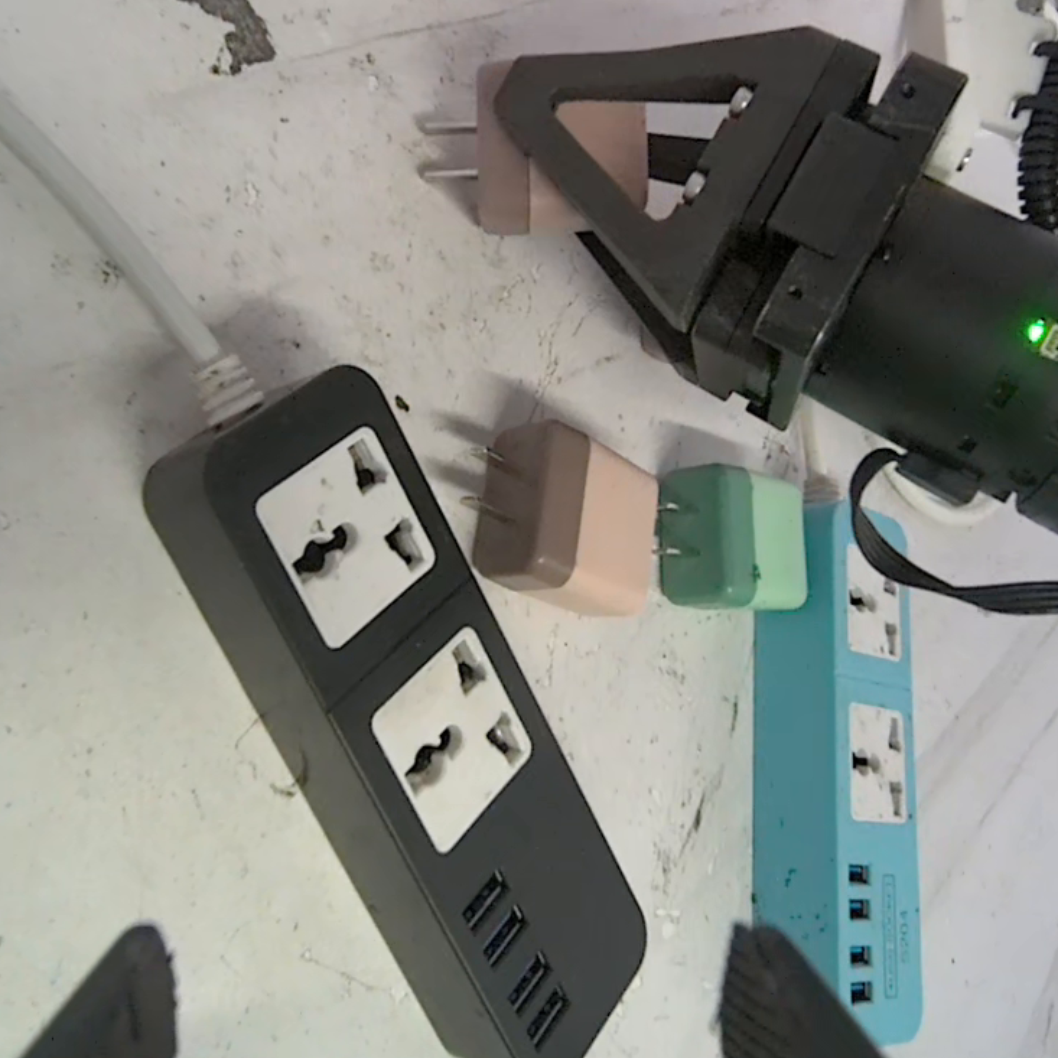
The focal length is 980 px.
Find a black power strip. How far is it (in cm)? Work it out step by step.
Location: (393, 720)
Edge pixels: (308, 800), (527, 686)
Span in pixels = √((527 − 308)² + (800 − 686)²) = 247 px
True span ≈ 5.6 cm
Depth = focal length × true span / span in pixels = 980 × 5.6 / 247 = 22.2 cm
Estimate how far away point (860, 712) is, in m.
0.32
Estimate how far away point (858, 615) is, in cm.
32.7
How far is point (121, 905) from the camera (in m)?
0.20
